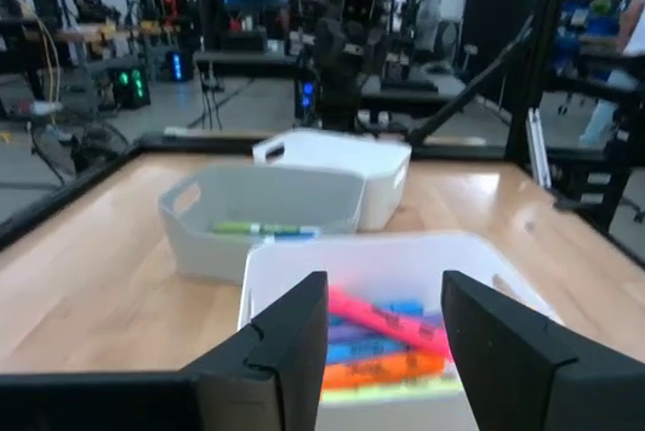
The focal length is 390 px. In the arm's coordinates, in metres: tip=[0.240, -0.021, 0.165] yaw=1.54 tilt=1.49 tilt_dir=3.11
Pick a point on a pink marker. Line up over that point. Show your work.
Pink marker: at (399, 327)
Spot straight below the gripper: below the picture
Gap right in the picture: about 0.037 m
Gap up in the picture: about 0.144 m
Picture right, in the arm's axes = (cos(yaw), sin(yaw)) = (cos(1.54), sin(1.54)) = (0.031, 1.000)
Picture up, in the arm's axes = (-sin(yaw), cos(yaw)) = (-1.000, 0.031)
Move = gap right * picture right + gap up * picture up = 0.037 * (0.031, 1.000) + 0.144 * (-1.000, 0.031) = (-0.143, 0.041) m
New position = tip + move = (0.240, -0.021) + (-0.143, 0.041) = (0.097, 0.020) m
Length of the move = sqrt((-0.143)^2 + 0.041^2) = 0.149 m
Lined up to begin with (within 0.02 m)? 0.149 >= 0.02, so no
